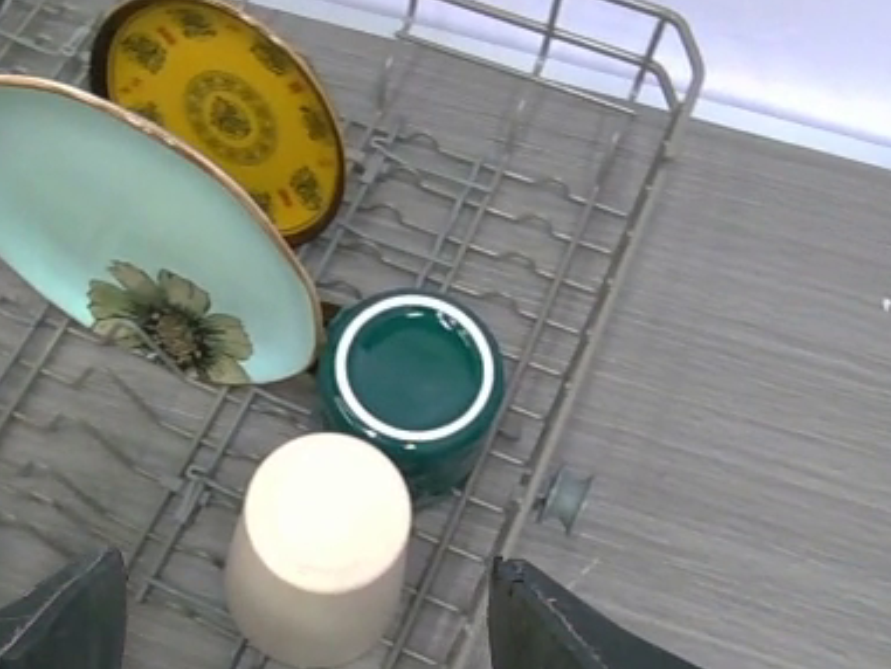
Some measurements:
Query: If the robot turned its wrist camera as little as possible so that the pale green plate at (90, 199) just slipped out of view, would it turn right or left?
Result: Right
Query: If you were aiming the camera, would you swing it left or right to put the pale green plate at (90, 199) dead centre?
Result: Left
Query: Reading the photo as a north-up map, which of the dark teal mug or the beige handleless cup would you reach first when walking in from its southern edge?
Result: The beige handleless cup
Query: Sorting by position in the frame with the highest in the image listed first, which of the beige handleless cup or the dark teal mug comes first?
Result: The dark teal mug
